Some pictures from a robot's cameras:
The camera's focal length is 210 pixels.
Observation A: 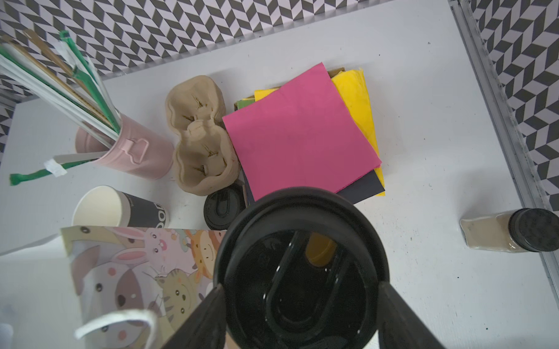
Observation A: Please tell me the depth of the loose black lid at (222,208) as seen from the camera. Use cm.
Approximately 37.3 cm.
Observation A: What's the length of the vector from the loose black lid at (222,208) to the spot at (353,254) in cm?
Approximately 31.9 cm.
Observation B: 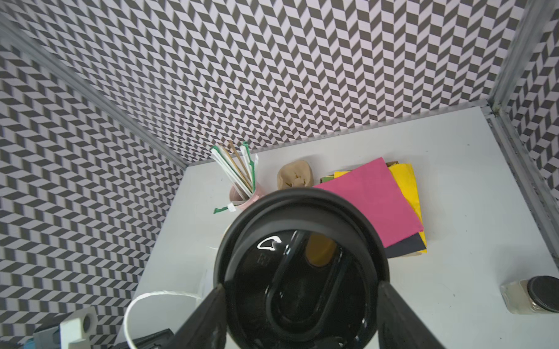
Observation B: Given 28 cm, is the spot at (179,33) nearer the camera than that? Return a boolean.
False
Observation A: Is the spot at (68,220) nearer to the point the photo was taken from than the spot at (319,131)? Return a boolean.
False
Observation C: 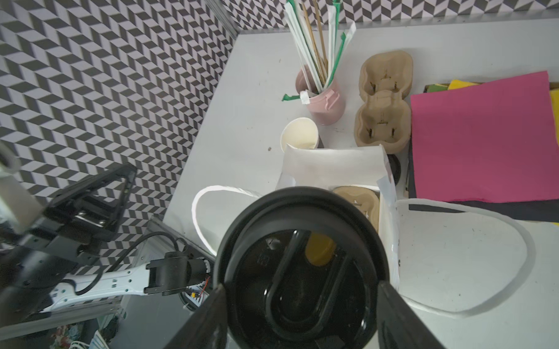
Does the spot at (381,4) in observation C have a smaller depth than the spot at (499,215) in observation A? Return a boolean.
False
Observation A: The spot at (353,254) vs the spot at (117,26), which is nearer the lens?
The spot at (353,254).
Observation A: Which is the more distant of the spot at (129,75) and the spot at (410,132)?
The spot at (129,75).
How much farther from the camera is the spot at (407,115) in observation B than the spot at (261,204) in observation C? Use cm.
53.7 cm.
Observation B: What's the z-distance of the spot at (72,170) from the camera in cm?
Approximately 67.7 cm.
